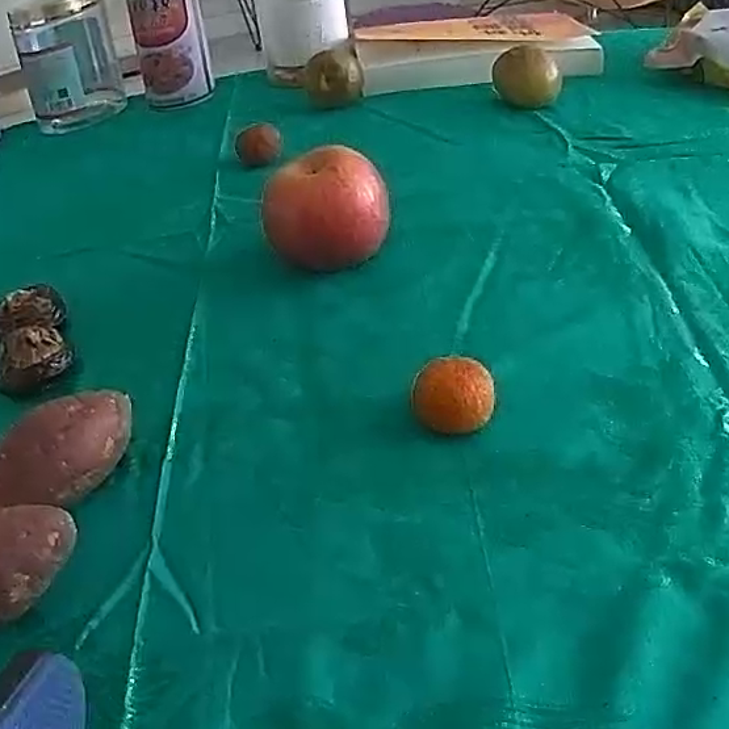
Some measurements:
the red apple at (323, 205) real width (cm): 6.5
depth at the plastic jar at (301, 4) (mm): 616
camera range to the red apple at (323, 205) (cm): 38.8
